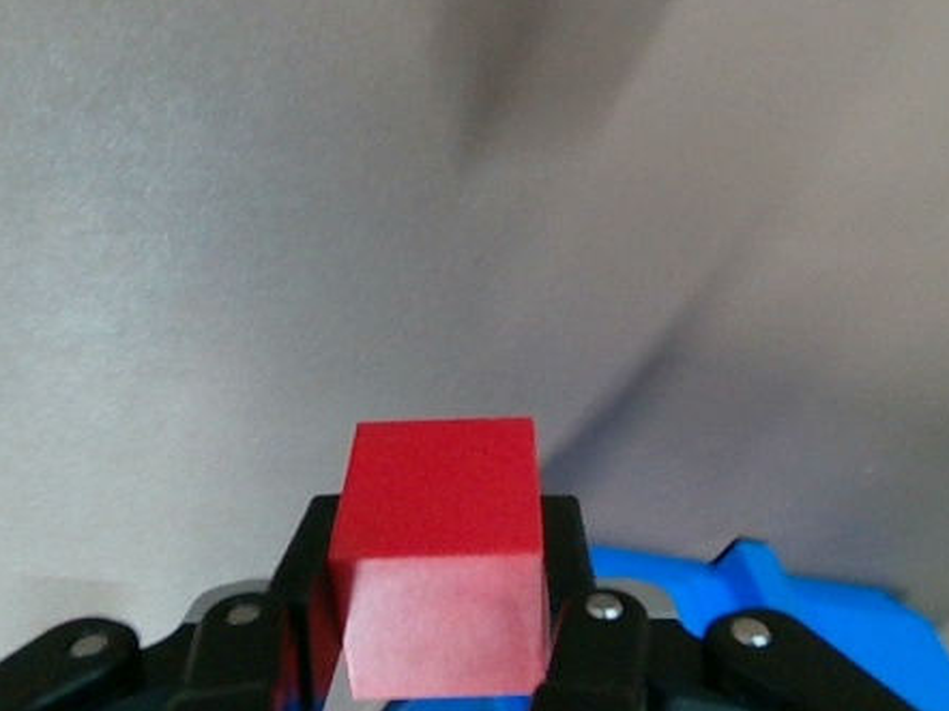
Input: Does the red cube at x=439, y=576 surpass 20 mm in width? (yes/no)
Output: Yes.
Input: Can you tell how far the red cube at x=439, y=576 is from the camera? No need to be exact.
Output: 5 in.
